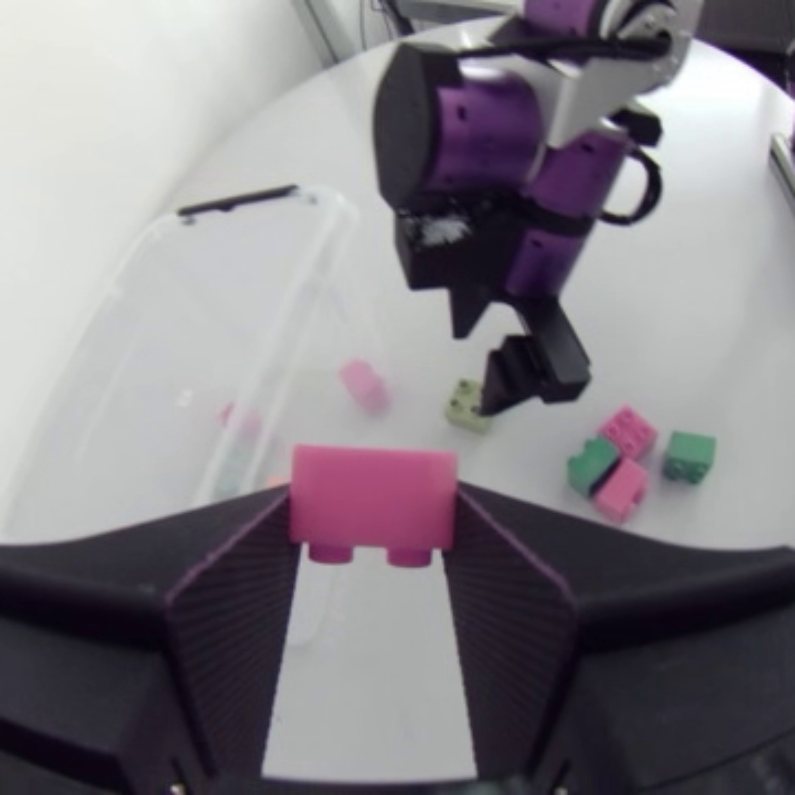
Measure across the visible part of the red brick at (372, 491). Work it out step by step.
Physical span ~ 2.0 cm
Edges: (370, 547), (375, 450)
Span in pixels = sqrt((375 - 370)**2 + (547 - 450)**2) = 97 px
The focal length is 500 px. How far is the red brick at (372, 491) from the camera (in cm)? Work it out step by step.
Distance = focal length * physical span / span in pixels = 500 * 2.0 / 97 = 10.3 cm
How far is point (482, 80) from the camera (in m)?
0.184
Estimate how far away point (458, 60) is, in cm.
18.1
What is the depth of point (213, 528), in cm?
6.7
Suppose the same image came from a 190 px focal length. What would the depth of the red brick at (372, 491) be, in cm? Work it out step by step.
Distance = focal length * physical span / span in pixels = 190 * 2.0 / 97 = 3.9 cm
